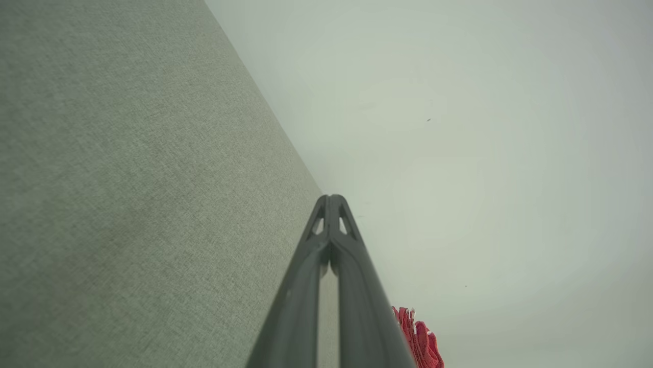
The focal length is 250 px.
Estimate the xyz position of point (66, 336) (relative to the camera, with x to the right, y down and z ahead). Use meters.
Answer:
(-0.110, 0.068, 0.098)

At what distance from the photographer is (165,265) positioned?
144 mm

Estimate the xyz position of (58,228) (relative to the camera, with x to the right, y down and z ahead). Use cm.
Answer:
(-12.3, 2.4, 10.9)

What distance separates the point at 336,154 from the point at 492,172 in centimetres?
35.6

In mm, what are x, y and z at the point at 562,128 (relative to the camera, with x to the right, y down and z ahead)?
(480, -98, 479)

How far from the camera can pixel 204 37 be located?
0.270 meters

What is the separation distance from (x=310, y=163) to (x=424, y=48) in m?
0.339

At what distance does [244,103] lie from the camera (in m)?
0.293

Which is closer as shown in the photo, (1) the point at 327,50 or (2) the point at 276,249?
(2) the point at 276,249

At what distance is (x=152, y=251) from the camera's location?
141 mm

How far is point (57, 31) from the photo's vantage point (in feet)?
0.440

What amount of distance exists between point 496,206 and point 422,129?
0.281 meters

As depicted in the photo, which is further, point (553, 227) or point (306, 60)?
point (553, 227)

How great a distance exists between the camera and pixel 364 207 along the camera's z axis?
0.657 metres

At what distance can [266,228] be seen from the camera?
0.780 ft

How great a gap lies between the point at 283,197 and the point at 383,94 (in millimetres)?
337

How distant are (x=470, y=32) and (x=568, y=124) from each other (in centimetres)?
27.5

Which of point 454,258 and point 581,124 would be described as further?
point 454,258

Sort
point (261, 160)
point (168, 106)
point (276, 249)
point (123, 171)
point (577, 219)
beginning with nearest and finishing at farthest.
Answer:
point (123, 171) < point (168, 106) < point (276, 249) < point (261, 160) < point (577, 219)

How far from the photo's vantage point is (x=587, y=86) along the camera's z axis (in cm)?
43.2

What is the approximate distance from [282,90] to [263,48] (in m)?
0.088

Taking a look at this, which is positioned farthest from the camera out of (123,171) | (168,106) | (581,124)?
(581,124)

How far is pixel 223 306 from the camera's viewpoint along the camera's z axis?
16.6cm
